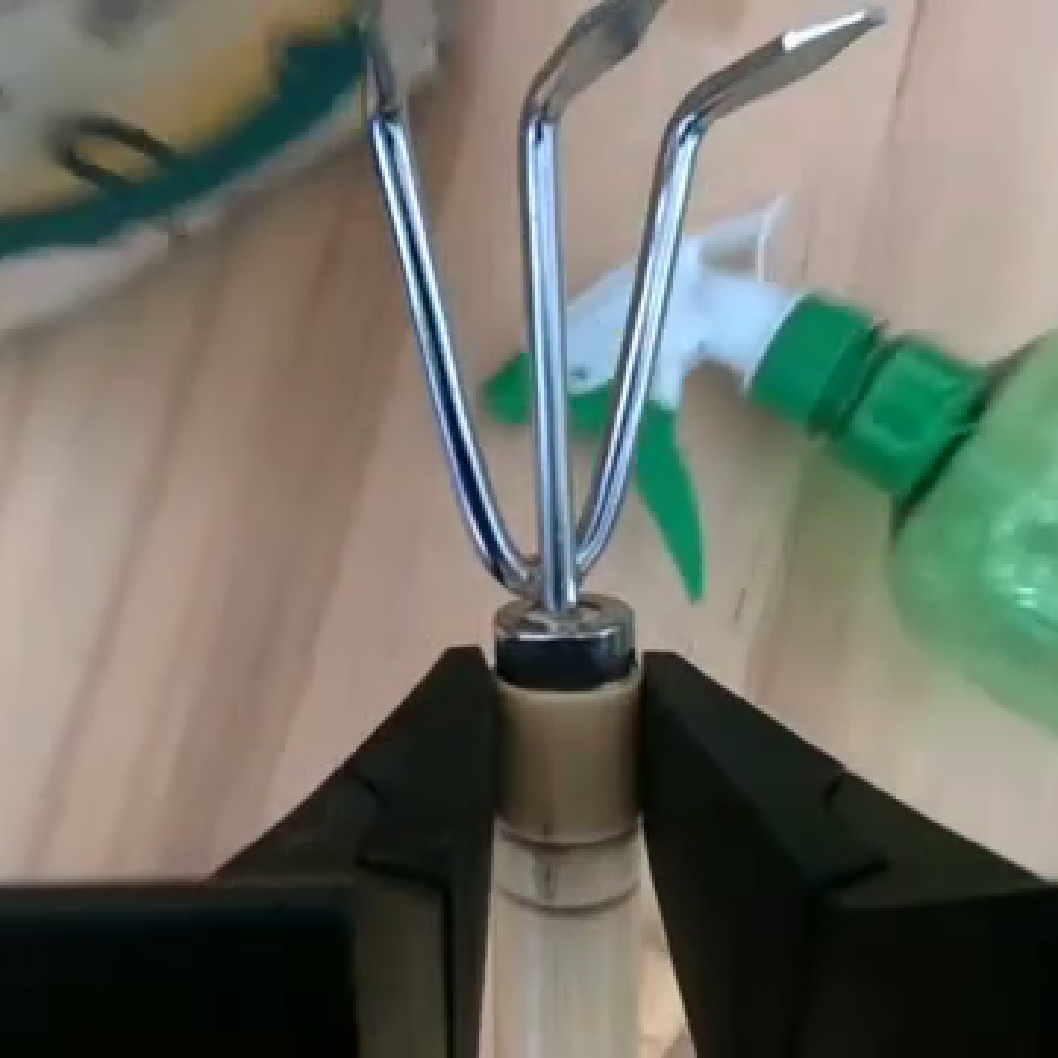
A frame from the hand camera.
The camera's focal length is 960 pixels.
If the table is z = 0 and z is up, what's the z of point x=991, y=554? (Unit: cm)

Relative to the table, the height of point x=991, y=554 is 5.3cm.

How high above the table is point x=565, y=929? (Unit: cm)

Point x=565, y=929 is 14.0cm above the table.

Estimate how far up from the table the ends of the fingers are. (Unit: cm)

The tool tip's height over the table is 13.2cm.

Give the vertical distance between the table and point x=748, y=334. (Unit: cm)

Relative to the table, the height of point x=748, y=334 is 2.3cm.

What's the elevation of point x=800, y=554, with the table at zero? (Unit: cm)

Measured up from the table, point x=800, y=554 is at 0.0cm.

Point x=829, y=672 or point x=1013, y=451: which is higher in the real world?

Of point x=829, y=672 and point x=1013, y=451, point x=1013, y=451 is higher.

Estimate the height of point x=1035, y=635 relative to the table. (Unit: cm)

Relative to the table, the height of point x=1035, y=635 is 5.2cm.

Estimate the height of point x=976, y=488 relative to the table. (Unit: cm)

Measured up from the table, point x=976, y=488 is at 5.4cm.

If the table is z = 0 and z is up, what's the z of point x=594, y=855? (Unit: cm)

Relative to the table, the height of point x=594, y=855 is 14.2cm.

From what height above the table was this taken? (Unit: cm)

The camera is 24.1cm above the table.

